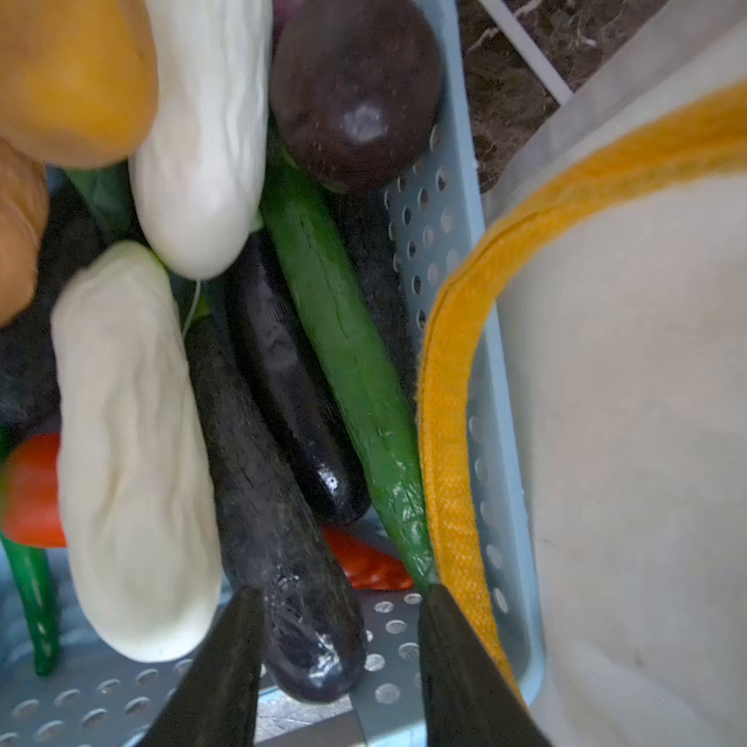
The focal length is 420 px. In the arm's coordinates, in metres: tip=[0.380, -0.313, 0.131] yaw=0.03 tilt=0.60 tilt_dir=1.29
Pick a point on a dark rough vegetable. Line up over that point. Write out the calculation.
Dark rough vegetable: pixel (358, 68)
Where the gripper would land: (306, 554)
Gap right in the picture ≈ 0.010 m
Gap up in the picture ≈ 0.142 m
Picture right, in the arm's axes = (cos(yaw), sin(yaw)) = (cos(0.03), sin(0.03)) = (1.000, 0.030)
Picture up, in the arm's axes = (-sin(yaw), cos(yaw)) = (-0.030, 1.000)
Move = gap right × picture right + gap up × picture up = 0.010 × (1.000, 0.030) + 0.142 × (-0.030, 1.000) = (0.006, 0.142) m
Goal = tip + move = (0.380, -0.313) + (0.006, 0.142) = (0.386, -0.171) m
Distance to move = √(0.006² + 0.142²) = 0.142 m
Already lined up (within 0.02 m)? 0.142 ≥ 0.02, so no
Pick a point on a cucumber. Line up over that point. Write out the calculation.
Cucumber: pixel (346, 340)
Where the gripper would land: (306, 554)
Gap right in the picture ≈ 0.016 m
Gap up in the picture ≈ 0.070 m
Picture right, in the arm's axes = (cos(yaw), sin(yaw)) = (cos(0.03), sin(0.03)) = (1.000, 0.030)
Picture up, in the arm's axes = (-sin(yaw), cos(yaw)) = (-0.030, 1.000)
Move = gap right × picture right + gap up × picture up = 0.016 × (1.000, 0.030) + 0.070 × (-0.030, 1.000) = (0.014, 0.070) m
Goal = tip + move = (0.380, -0.313) + (0.014, 0.070) = (0.394, -0.243) m
Distance to move = √(0.014² + 0.070²) = 0.071 m
Already lined up (within 0.02 m)? 0.071 ≥ 0.02, so no
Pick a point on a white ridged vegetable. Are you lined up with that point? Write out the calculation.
White ridged vegetable: pixel (134, 478)
Where the gripper would land: (306, 554)
Gap right in the picture ≈ -0.052 m
Gap up in the picture ≈ 0.026 m
Picture right, in the arm's axes = (cos(yaw), sin(yaw)) = (cos(0.03), sin(0.03)) = (1.000, 0.030)
Picture up, in the arm's axes = (-sin(yaw), cos(yaw)) = (-0.030, 1.000)
Move = gap right × picture right + gap up × picture up = -0.052 × (1.000, 0.030) + 0.026 × (-0.030, 1.000) = (-0.053, 0.024) m
Goal = tip + move = (0.380, -0.313) + (-0.053, 0.024) = (0.327, -0.289) m
Distance to move = √((-0.053)² + 0.024²) = 0.058 m
Lined up (within 0.02 m)? 0.058 ≥ 0.02, so no
